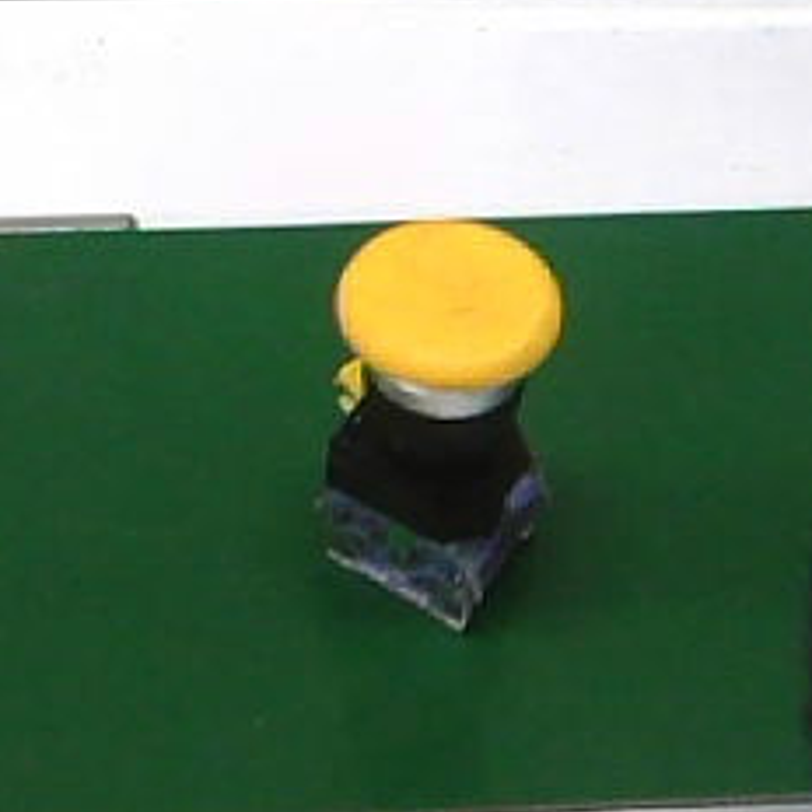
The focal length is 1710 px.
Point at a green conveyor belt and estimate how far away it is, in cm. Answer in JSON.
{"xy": [50, 442], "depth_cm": 36.0}
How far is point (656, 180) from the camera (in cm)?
51.9
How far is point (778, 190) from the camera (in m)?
0.516
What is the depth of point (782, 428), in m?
0.364
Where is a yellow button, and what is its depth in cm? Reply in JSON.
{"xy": [449, 302], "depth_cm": 29.3}
